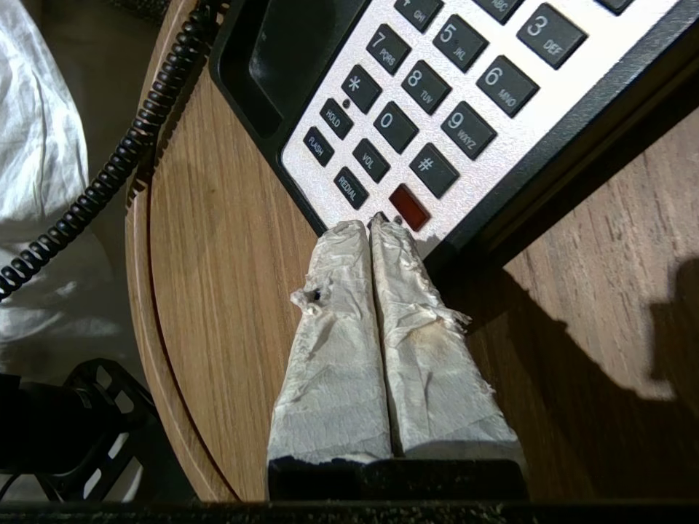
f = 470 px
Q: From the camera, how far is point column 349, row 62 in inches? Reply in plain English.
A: It's 6.6 inches away.
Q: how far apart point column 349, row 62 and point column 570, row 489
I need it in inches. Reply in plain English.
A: ~6.6 inches
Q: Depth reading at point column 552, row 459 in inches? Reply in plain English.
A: Roughly 6.6 inches from the viewpoint.
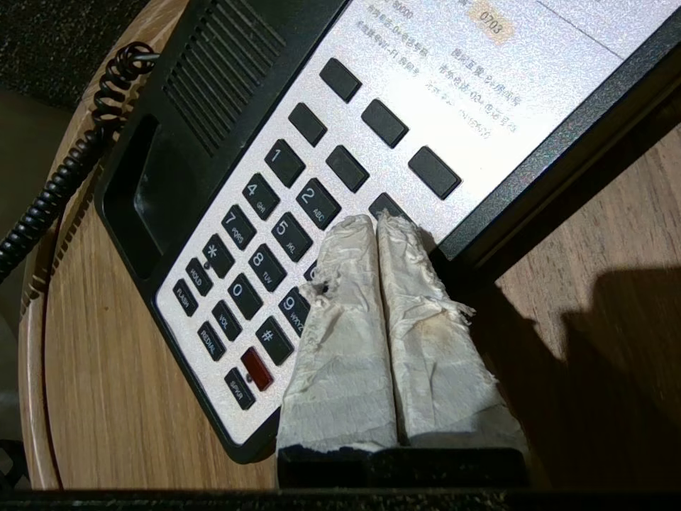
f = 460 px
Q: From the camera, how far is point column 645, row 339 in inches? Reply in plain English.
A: It's 5.5 inches away.
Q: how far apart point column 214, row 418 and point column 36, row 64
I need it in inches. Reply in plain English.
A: ~15.0 inches
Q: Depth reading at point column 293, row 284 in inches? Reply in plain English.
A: Roughly 6.2 inches from the viewpoint.
